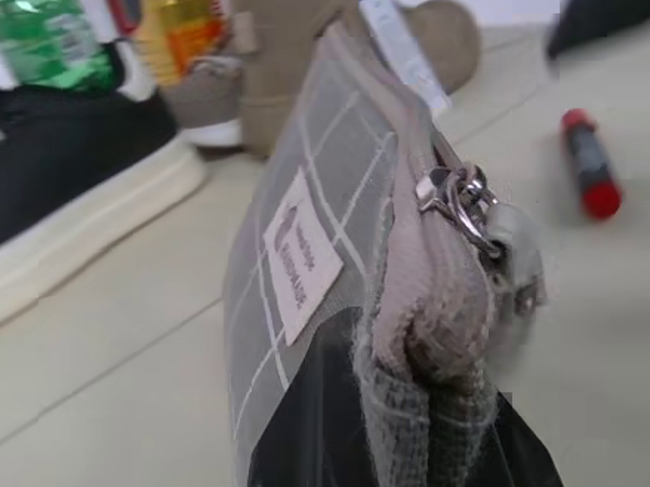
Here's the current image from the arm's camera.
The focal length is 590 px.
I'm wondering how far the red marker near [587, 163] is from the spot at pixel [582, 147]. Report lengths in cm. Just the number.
2.2
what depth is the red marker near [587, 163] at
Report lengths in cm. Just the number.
28.8
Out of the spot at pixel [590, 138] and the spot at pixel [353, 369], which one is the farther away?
spot at pixel [590, 138]
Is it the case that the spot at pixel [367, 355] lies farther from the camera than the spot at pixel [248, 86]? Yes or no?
no
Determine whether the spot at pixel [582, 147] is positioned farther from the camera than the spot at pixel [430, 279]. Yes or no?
yes
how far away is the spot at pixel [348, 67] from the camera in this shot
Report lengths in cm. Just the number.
15.8
